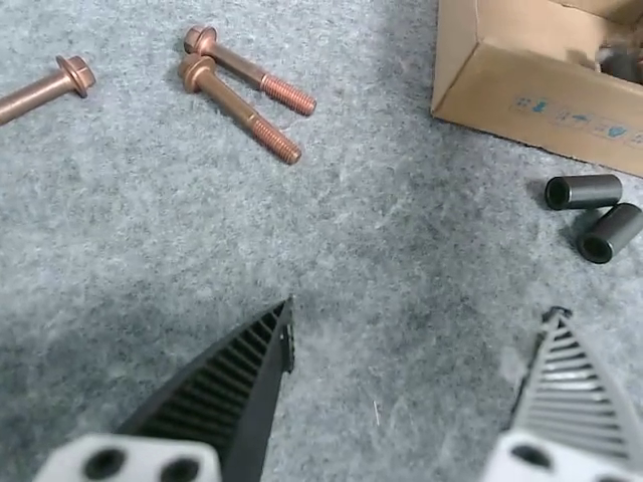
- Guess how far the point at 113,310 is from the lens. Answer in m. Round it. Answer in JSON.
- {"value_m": 0.18}
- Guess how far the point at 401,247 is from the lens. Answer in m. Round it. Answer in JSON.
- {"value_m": 0.22}
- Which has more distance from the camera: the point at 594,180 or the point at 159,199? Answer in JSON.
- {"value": "point at 594,180"}
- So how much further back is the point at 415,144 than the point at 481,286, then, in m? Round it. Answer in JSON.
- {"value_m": 0.03}
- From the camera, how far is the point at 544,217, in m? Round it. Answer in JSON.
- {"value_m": 0.24}
